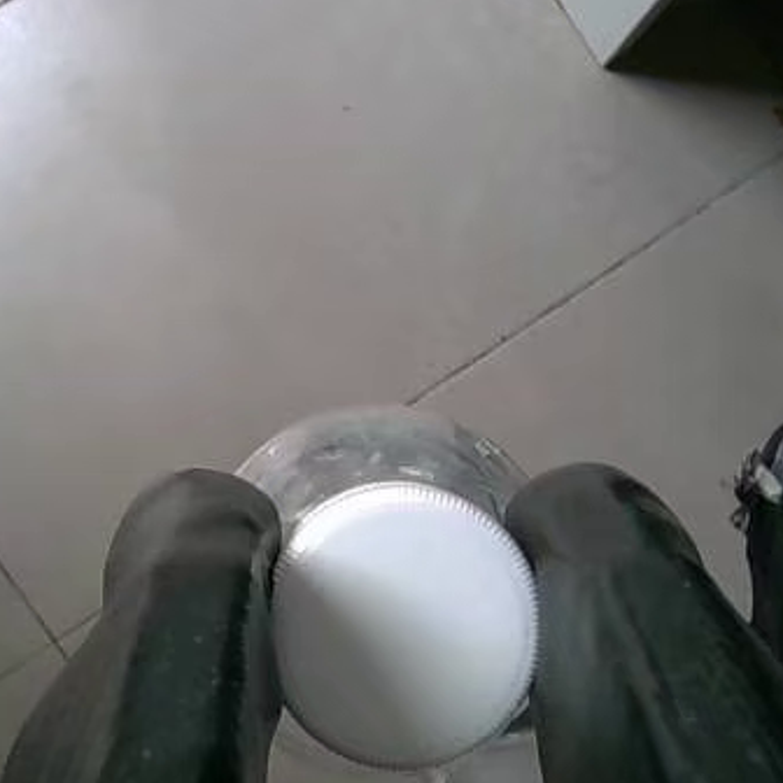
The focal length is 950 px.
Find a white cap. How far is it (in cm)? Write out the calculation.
Position in the image: (404, 597)
Opposite edges: (404, 483), (404, 767)
Span in the image = 767 - 483 = 284 px
Physical span: about 2.8 cm
Distance from the camera = focal length * physical span / span in the image = 950 * 2.8 / 284 = 9.4 cm
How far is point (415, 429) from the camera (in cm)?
13.1
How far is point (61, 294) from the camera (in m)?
0.61
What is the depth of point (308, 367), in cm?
61.6
